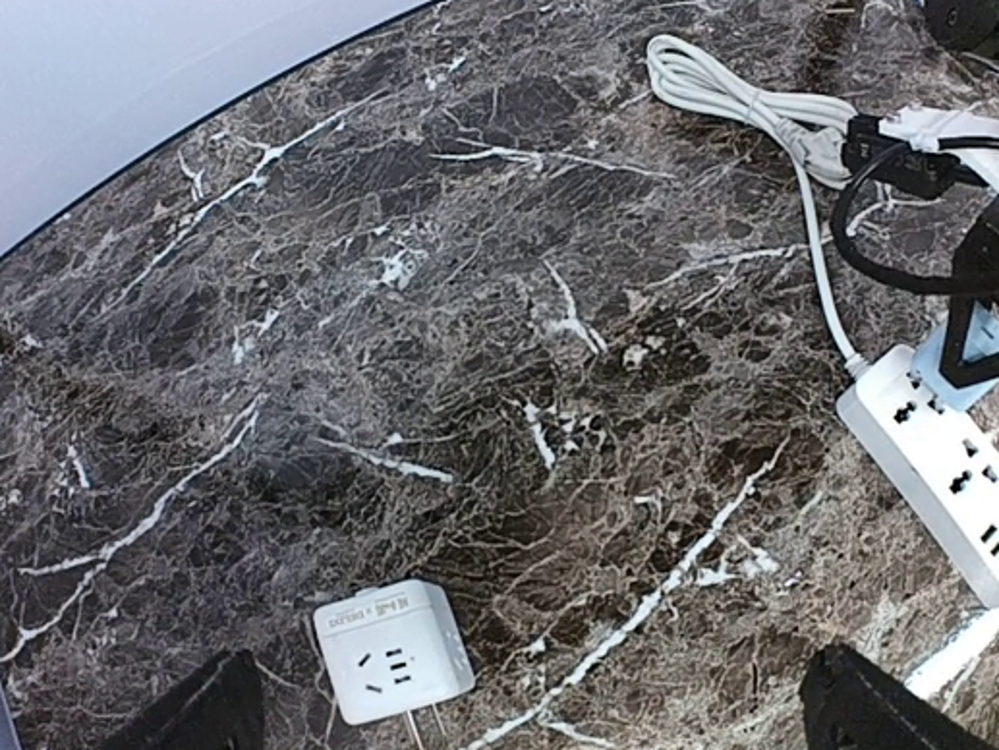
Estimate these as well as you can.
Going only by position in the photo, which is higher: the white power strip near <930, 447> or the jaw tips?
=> the white power strip near <930, 447>
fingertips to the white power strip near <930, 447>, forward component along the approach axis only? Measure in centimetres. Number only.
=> 19.1
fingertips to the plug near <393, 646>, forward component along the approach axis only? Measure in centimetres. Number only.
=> 12.8
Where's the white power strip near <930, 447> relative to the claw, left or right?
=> right
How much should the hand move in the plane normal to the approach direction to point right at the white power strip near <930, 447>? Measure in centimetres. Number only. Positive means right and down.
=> (20.8, 8.4)
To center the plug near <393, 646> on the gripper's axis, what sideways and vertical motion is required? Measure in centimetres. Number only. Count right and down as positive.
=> (-6.1, 14.3)
